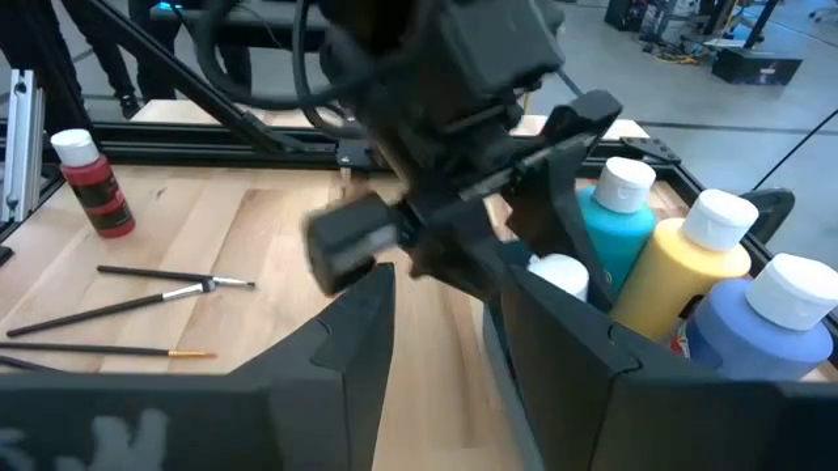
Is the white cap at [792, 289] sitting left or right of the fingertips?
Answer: right
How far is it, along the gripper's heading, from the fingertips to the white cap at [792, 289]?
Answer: 6.0 centimeters
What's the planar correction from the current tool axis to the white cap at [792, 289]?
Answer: 14.6 centimeters right / 2.6 centimeters down
